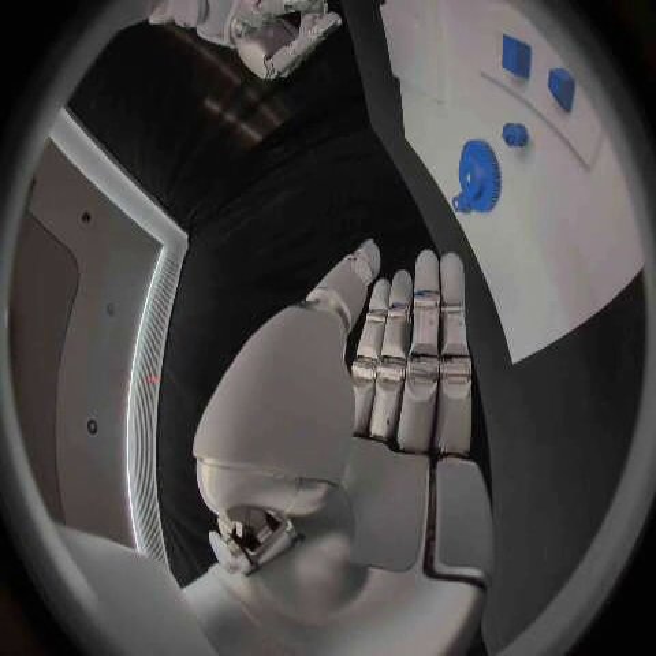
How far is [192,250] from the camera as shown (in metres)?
1.246

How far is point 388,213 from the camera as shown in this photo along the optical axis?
757 millimetres

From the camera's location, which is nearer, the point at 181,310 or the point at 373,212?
the point at 373,212

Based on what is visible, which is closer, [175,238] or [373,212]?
[373,212]

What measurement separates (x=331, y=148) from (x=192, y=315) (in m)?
1.279

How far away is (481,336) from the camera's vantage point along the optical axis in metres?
0.238

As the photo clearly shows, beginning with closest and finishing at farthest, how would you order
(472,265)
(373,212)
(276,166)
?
(472,265) → (373,212) → (276,166)

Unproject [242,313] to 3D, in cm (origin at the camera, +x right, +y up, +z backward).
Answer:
(-47.0, 6.5, -92.1)

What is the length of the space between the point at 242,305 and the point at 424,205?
0.909 meters

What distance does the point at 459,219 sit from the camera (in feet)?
0.665

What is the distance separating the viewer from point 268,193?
1.035 m

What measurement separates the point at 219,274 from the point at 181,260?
0.633 meters

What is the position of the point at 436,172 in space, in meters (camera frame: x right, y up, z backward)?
(0.164, 0.195, -0.223)

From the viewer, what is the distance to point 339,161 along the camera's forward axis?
0.897 m

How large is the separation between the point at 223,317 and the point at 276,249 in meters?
0.442

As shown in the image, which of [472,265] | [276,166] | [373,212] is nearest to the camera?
[472,265]

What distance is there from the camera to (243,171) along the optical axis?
1.026m

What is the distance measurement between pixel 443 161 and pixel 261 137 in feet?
3.857

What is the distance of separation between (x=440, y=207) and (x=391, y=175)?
27.19 inches

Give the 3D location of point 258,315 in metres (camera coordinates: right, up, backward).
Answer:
(-0.358, 0.055, -0.883)

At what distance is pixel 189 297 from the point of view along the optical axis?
3.744 ft

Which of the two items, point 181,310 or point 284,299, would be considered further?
point 181,310

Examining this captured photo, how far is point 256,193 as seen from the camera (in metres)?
1.078
